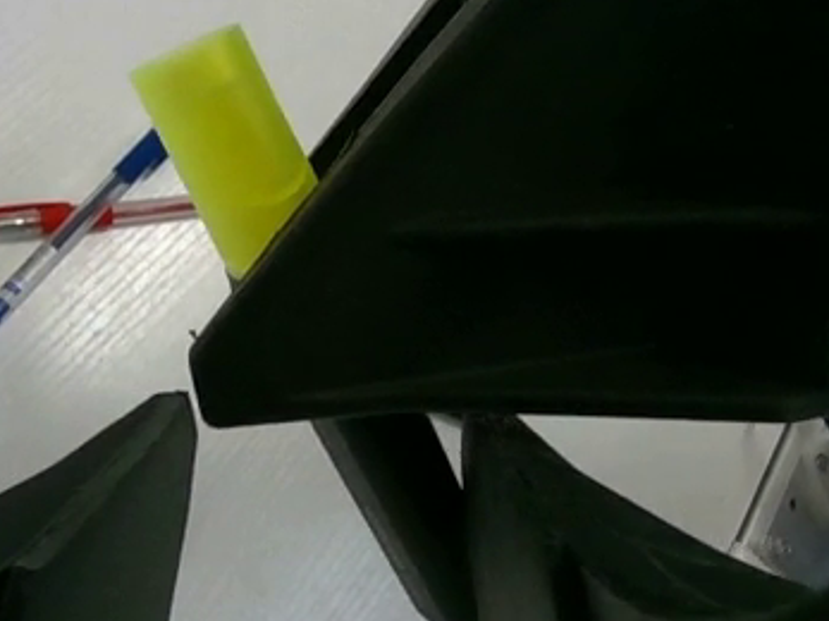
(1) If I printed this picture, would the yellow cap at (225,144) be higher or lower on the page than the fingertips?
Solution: Higher.
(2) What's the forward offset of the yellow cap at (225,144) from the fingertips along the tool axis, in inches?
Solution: 0.5 inches.
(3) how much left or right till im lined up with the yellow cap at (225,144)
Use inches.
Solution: Left: 0.4 inches.
